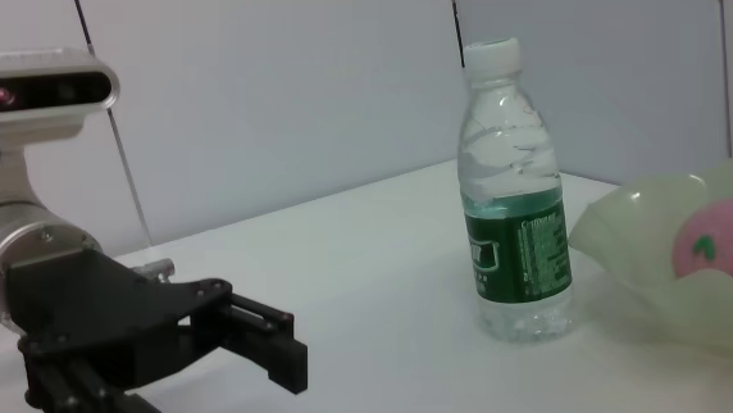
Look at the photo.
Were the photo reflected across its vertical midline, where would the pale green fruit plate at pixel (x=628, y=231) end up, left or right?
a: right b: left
b

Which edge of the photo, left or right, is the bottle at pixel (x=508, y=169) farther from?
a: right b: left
b

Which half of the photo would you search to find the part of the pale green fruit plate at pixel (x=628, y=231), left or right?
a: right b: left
a

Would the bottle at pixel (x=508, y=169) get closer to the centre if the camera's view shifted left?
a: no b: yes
a

